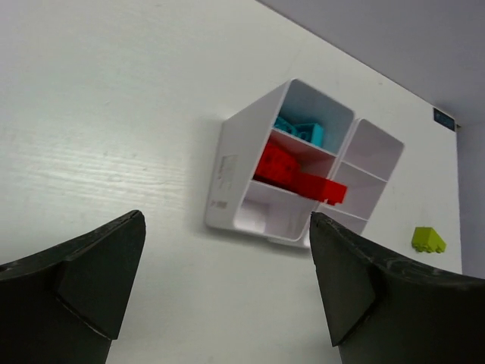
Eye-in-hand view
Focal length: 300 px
[request] is the red lego seen at (x=314, y=187) on the gripper's right side
Reply YES or NO.
[reply] YES.
[request] What's the camera depth reading for the red lego seen at (x=314, y=187)? Reply in plain English.
[reply] The distance from the camera to the red lego seen at (x=314, y=187) is 12.0 inches.
